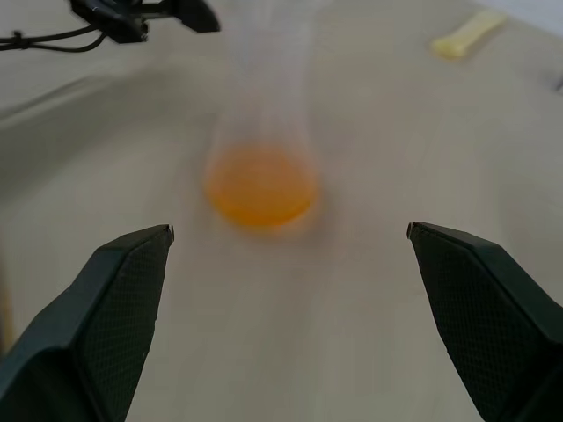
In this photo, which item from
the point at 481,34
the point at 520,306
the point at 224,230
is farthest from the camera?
the point at 481,34

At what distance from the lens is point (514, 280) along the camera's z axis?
65mm

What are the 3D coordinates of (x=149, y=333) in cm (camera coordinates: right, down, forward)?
(-3.0, 2.9, 8.2)

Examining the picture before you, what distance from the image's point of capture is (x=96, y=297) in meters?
0.06

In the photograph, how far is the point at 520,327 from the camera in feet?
0.19

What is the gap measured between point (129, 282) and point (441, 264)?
2.81 inches

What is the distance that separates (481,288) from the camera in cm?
6.8

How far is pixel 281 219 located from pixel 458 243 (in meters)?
0.19

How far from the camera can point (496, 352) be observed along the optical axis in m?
0.06

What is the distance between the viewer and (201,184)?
28.5 cm

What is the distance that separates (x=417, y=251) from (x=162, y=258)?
0.07 meters

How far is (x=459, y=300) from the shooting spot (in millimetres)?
75

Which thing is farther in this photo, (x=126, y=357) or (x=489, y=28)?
(x=489, y=28)

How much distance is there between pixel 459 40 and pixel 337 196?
0.38 m

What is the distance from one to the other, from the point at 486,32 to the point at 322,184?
0.46 meters

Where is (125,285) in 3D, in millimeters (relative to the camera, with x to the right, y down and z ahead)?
(-30, 15, 69)

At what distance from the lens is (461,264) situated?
0.246ft

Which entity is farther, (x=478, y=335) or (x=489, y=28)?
(x=489, y=28)

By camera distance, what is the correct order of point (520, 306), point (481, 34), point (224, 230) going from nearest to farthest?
point (520, 306) < point (224, 230) < point (481, 34)

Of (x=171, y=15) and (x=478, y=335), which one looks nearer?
(x=478, y=335)

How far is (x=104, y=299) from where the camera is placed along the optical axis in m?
0.06

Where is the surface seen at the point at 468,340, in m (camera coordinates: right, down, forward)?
(0.040, 0.027, 0.072)
